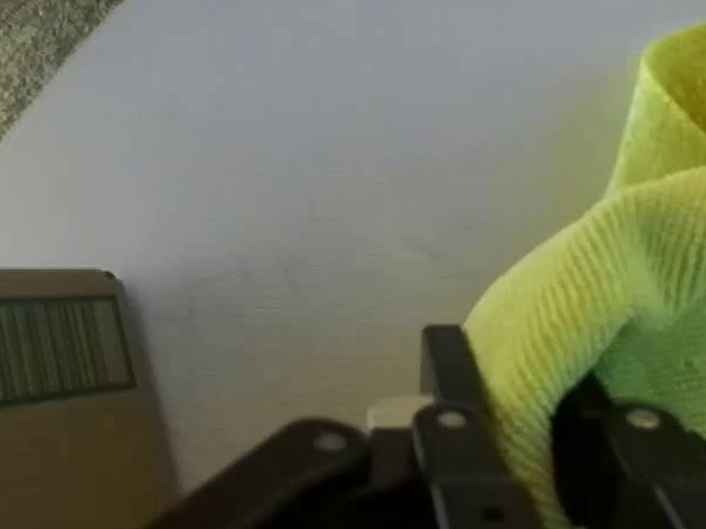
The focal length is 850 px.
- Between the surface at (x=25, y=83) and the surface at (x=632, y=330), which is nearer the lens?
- The surface at (x=632, y=330).
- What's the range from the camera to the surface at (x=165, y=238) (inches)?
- 13.4 in.
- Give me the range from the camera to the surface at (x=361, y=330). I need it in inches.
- 11.3 in.
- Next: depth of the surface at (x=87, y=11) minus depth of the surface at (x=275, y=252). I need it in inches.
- 51.2 in.
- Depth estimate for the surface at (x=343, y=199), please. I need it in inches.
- 11.4 in.
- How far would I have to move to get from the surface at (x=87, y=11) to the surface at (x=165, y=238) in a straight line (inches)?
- 55.8 in.
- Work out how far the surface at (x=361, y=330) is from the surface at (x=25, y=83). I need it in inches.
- 64.7 in.
